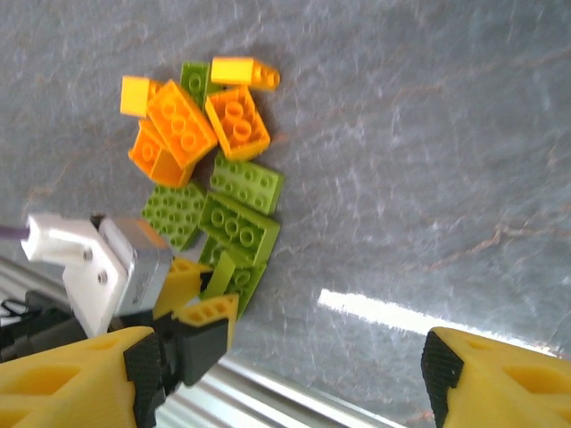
Shift the hand to face the orange legos at column 192, row 125: how much over and up or down?
Shift it 0.07 m to the left and 0.02 m up.
Camera-to-orange legos at column 192, row 125 range?
About 0.26 m from the camera.
